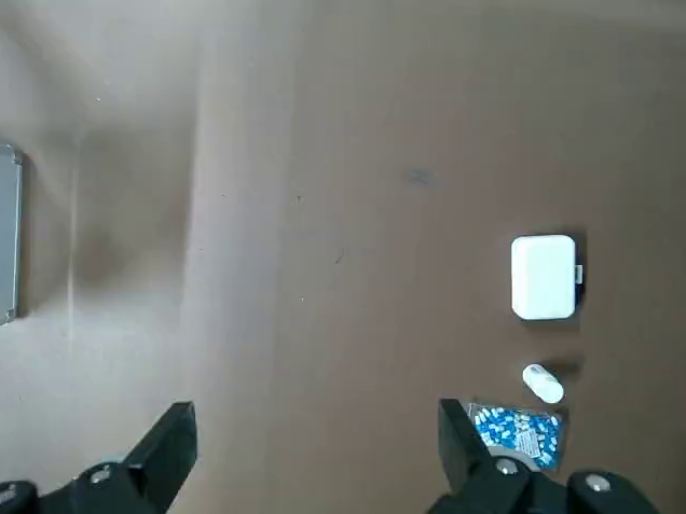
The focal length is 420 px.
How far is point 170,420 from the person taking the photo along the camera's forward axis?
122 millimetres

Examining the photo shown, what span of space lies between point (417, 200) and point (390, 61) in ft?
0.601

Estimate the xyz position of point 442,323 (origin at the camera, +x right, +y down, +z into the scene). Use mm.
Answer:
(138, 93, 579)

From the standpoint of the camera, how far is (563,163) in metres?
0.548

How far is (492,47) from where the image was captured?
534 millimetres

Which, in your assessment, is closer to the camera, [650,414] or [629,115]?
[629,115]

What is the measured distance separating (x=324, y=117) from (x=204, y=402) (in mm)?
438

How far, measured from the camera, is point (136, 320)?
0.595m

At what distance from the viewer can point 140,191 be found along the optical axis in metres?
0.572

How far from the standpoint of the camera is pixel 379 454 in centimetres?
60.6

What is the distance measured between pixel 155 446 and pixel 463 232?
507 mm

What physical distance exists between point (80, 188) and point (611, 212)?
2.370 ft

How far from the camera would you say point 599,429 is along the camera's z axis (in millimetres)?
590

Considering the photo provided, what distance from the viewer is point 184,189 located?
1.867ft

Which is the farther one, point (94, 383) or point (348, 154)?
point (94, 383)

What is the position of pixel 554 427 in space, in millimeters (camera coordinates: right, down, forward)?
(299, 240, 583)

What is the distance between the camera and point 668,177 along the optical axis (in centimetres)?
54.5

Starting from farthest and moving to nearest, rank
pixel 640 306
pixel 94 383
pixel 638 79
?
pixel 94 383, pixel 640 306, pixel 638 79

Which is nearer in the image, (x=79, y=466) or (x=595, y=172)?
(x=595, y=172)

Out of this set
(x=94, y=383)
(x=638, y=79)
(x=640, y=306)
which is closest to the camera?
(x=638, y=79)

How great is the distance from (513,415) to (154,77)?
2.220ft

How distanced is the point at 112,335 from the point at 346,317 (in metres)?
0.339

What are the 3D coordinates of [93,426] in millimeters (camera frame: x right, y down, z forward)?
(-373, 253, 617)
